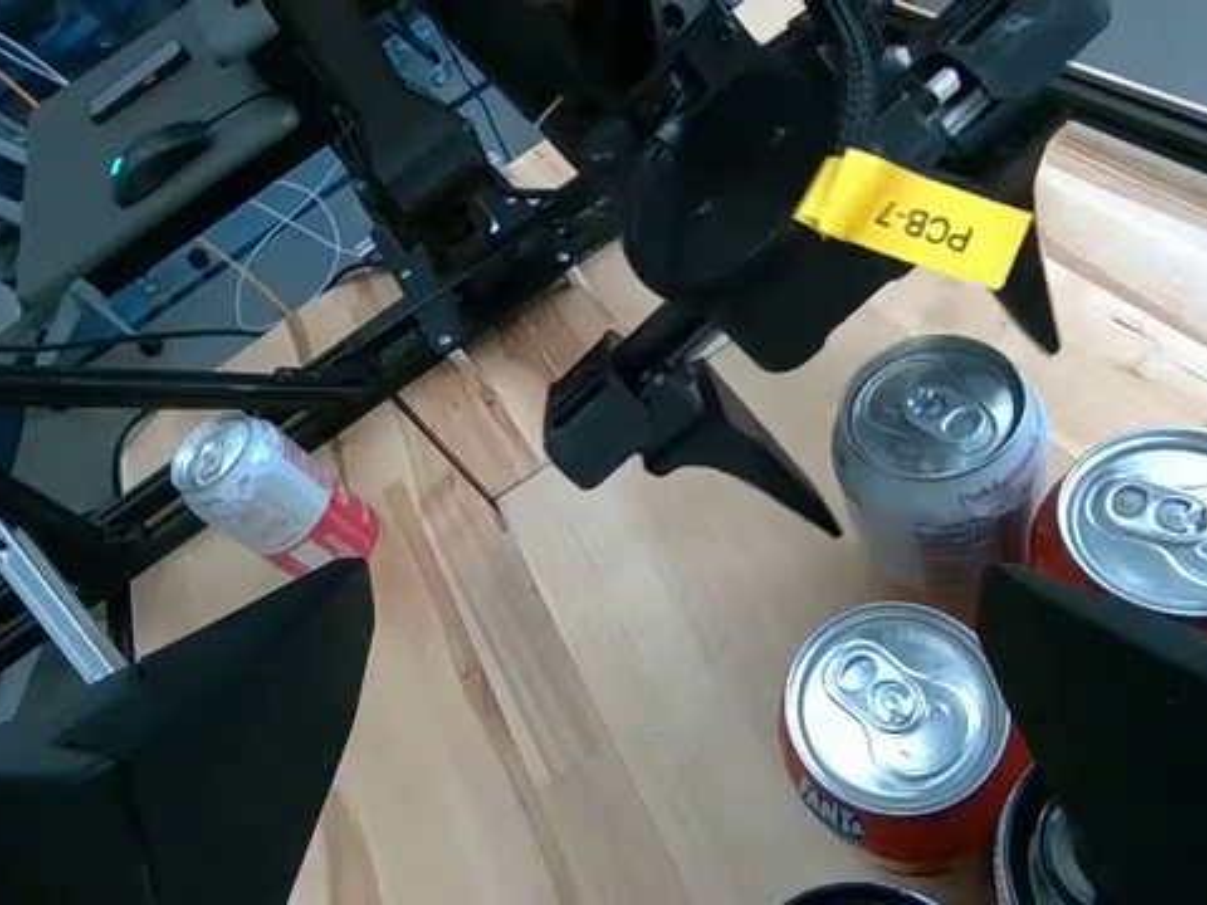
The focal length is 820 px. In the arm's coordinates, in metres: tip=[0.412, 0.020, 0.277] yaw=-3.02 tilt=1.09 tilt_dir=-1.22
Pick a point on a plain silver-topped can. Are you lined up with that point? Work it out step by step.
Plain silver-topped can: at (941, 431)
Spot straight below the gripper: (866, 817)
Offset right in the picture ~ 0.042 m
Offset up in the picture ~ 0.106 m
Picture right, in the arm's axes = (cos(yaw), sin(yaw)) = (cos(-3.02), sin(-3.02)) = (-0.993, -0.121)
Picture up, in the arm's axes = (-sin(yaw), cos(yaw)) = (0.121, -0.993)
Move = offset right * picture right + offset up * picture up = 0.042 * (-0.993, -0.121) + 0.106 * (0.121, -0.993) = (-0.029, -0.110) m
New position = tip + move = (0.412, 0.020) + (-0.029, -0.110) = (0.383, -0.090) m
Length of the move = sqrt((-0.029)**2 + (-0.110)**2) = 0.114 m
Lined up (within 0.02 m)? 0.114 >= 0.02, so no
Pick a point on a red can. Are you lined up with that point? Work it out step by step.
Red can: at (1175, 526)
Spot straight below the gripper: (866, 817)
Offset right in the picture ~ 0.088 m
Offset up in the picture ~ 0.059 m
Picture right, in the arm's axes = (cos(yaw), sin(yaw)) = (cos(-3.02), sin(-3.02)) = (-0.993, -0.121)
Picture up, in the arm's axes = (-sin(yaw), cos(yaw)) = (0.121, -0.993)
Move = offset right * picture right + offset up * picture up = 0.088 * (-0.993, -0.121) + 0.059 * (0.121, -0.993) = (-0.080, -0.069) m
New position = tip + move = (0.412, 0.020) + (-0.080, -0.069) = (0.332, -0.049) m
Length of the move = sqrt((-0.080)**2 + (-0.069)**2) = 0.106 m
Lined up (within 0.02 m)? 0.106 >= 0.02, so no
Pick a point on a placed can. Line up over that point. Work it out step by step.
Placed can: at (247, 478)
Spot straight below the gripper: (866, 817)
Offset right in the picture ~ -0.306 m
Offset up in the picture ~ 0.219 m
Picture right, in the arm's axes = (cos(yaw), sin(yaw)) = (cos(-3.02), sin(-3.02)) = (-0.993, -0.121)
Picture up, in the arm's axes = (-sin(yaw), cos(yaw)) = (0.121, -0.993)
Move = offset right * picture right + offset up * picture up = -0.306 * (-0.993, -0.121) + 0.219 * (0.121, -0.993) = (0.330, -0.180) m
New position = tip + move = (0.412, 0.020) + (0.330, -0.180) = (0.742, -0.160) m
Length of the move = sqrt(0.330**2 + (-0.180)**2) = 0.376 m
Lined up already (within 0.02 m)? 0.376 >= 0.02, so no
